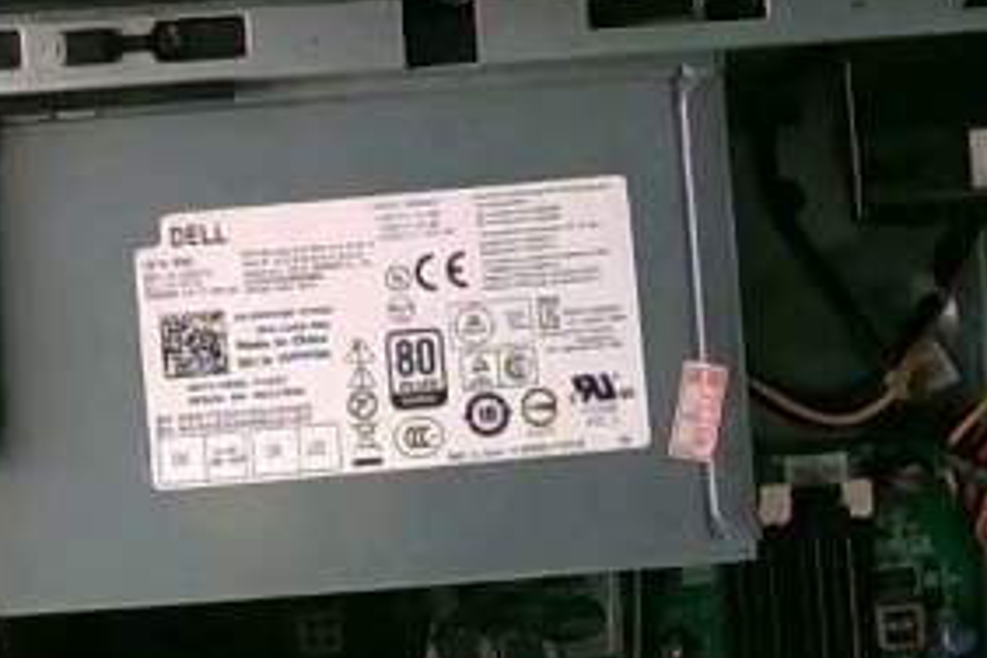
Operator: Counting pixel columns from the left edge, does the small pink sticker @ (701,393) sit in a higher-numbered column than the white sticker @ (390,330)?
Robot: yes
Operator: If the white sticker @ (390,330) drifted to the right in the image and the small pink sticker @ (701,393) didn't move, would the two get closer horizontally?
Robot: yes
